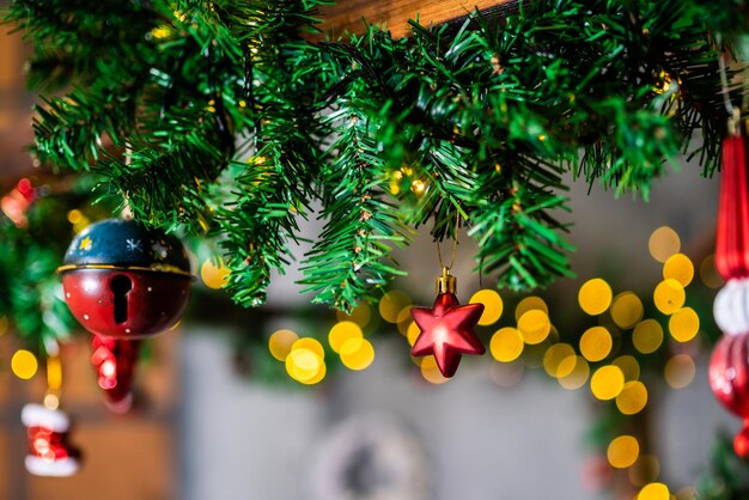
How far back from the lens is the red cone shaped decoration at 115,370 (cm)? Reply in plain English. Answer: 83.5 centimeters or so.
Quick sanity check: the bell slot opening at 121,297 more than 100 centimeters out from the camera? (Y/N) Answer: N
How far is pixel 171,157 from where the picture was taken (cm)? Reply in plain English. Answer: Looks like 69.0 centimeters.
